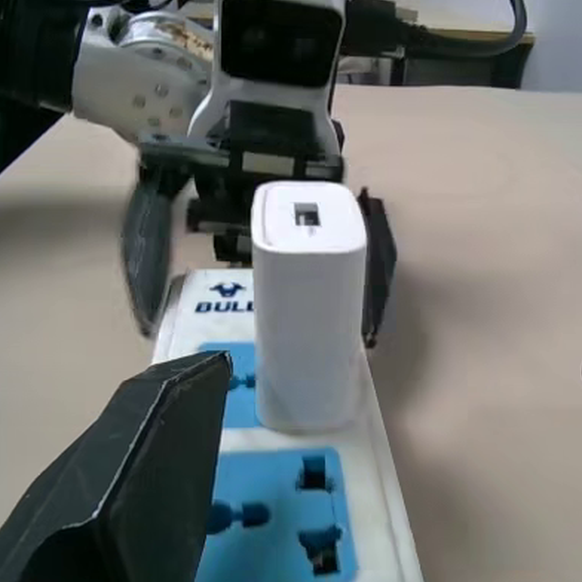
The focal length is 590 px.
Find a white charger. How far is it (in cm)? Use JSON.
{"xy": [308, 227], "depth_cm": 12.9}
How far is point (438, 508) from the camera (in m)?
0.160
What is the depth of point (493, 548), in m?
0.148
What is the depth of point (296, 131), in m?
0.223
